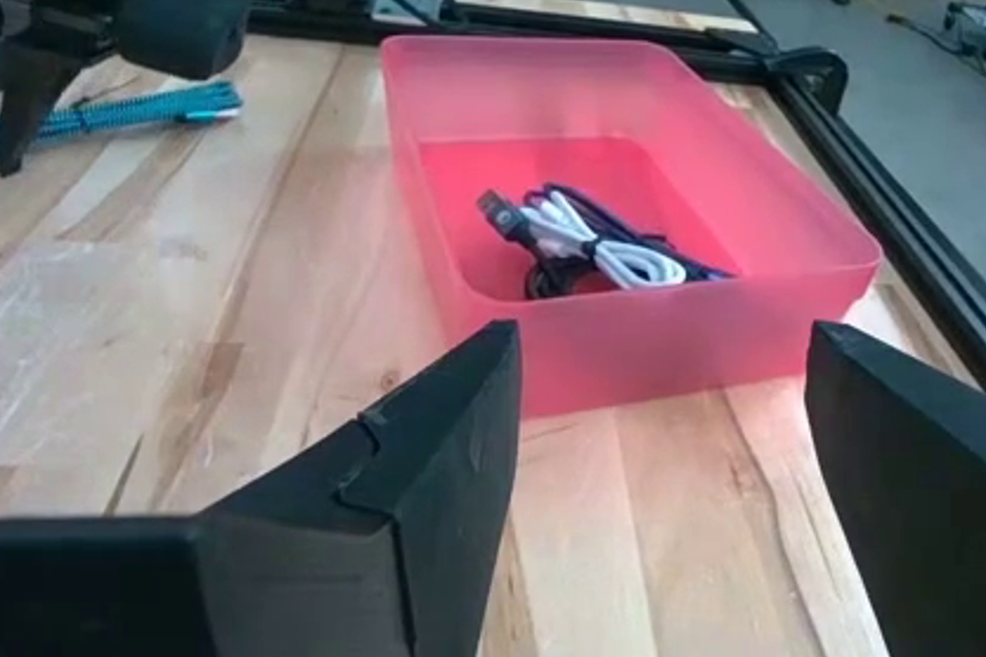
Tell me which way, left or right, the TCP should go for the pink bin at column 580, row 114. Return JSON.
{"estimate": "left"}

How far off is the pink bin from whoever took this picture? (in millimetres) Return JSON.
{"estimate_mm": 525}

